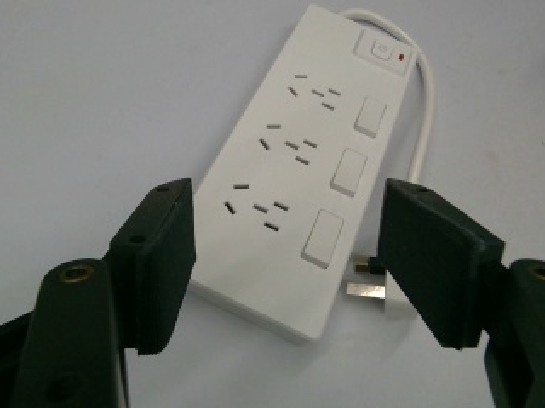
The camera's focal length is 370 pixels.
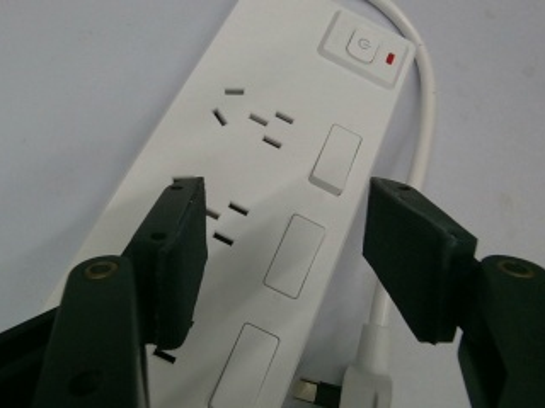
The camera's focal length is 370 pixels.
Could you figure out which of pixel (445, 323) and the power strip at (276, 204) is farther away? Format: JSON {"estimate": "power strip at (276, 204)"}
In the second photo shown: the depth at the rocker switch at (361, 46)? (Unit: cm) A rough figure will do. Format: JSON {"estimate_cm": 16}
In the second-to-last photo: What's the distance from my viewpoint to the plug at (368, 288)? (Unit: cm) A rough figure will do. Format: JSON {"estimate_cm": 20}
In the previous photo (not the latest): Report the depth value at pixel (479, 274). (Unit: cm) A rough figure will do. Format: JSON {"estimate_cm": 8}
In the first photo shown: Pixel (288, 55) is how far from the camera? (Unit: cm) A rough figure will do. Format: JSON {"estimate_cm": 24}
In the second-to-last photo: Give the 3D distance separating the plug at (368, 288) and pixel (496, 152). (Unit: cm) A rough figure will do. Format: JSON {"estimate_cm": 15}
